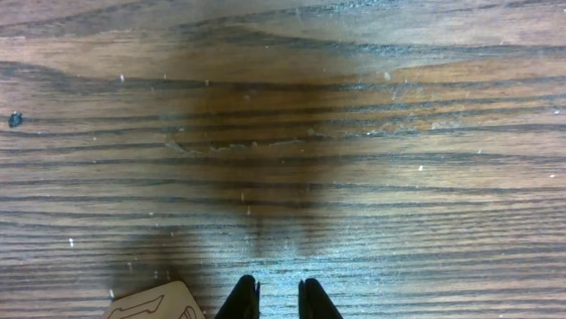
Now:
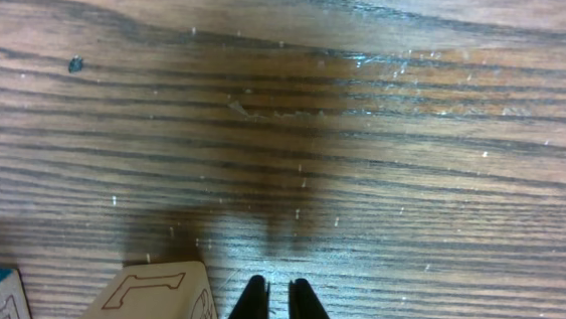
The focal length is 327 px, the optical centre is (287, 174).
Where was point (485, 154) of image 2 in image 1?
[420, 168]
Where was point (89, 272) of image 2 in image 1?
[58, 311]
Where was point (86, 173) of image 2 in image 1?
[41, 219]
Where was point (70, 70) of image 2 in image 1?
[11, 126]
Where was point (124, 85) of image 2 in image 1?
[64, 134]
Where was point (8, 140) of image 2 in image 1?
out of view
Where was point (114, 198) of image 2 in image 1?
[70, 240]
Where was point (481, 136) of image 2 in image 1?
[414, 151]
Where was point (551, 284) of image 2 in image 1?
[505, 285]
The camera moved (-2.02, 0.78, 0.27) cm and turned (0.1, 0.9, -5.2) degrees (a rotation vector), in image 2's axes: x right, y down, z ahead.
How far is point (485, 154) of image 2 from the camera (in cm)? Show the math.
In image 1: (420, 168)
Lens distortion: small
With the camera's turn undone = (420, 168) rotated by (-0.1, -0.9, 5.2) degrees = (414, 180)
Shift in x = 414 - 485 = -71 px
Pixels from centre = 414 - 287 = 127 px
Depth = (focal length × move right - pixels from centre × move ahead) / shift = (327 × (-2.02) - 127 × 0.27) / (-71) = (-660.54 - 34.29) / (-71) = -694.83 / (-71) = 9.8 cm
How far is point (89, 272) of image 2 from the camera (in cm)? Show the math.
In image 1: (58, 311)
Lens distortion: small
With the camera's turn undone = (58, 311) rotated by (-0.1, -0.9, 5.2) degrees = (38, 291)
Shift in x = 38 - 89 = -51 px
Pixels from centre = 38 - 287 = -249 px
Depth = (focal length × move right - pixels from centre × move ahead) / shift = (327 × (-2.02) - (-249) × 0.27) / (-51) = (-660.54 - (-67.23)) / (-51) = -593.31 / (-51) = 11.6 cm
